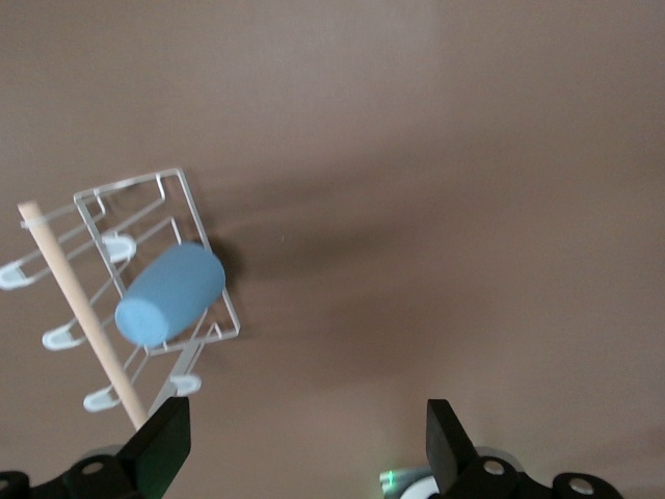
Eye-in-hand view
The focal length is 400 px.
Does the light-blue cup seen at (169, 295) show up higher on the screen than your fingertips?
Yes
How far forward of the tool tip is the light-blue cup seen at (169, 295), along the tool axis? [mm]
Approximately 213 millimetres
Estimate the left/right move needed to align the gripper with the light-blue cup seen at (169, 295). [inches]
Left 6 inches
